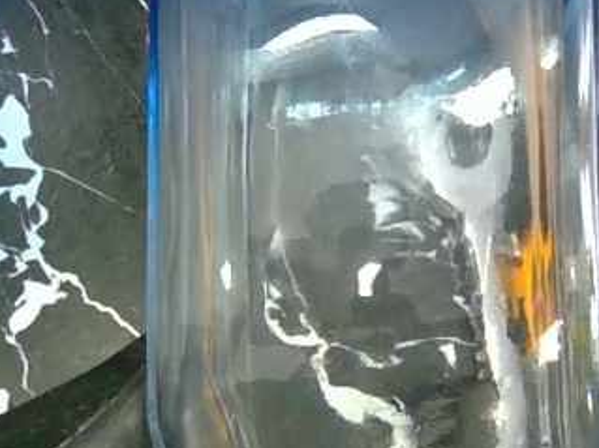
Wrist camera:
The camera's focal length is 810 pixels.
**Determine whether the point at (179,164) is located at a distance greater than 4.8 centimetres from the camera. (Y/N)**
Y

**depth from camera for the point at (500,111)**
9.2 centimetres

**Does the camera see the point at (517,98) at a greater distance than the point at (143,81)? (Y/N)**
N

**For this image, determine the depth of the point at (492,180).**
9.2 centimetres

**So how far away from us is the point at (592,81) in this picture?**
9.3 centimetres

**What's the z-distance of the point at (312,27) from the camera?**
9.5 centimetres

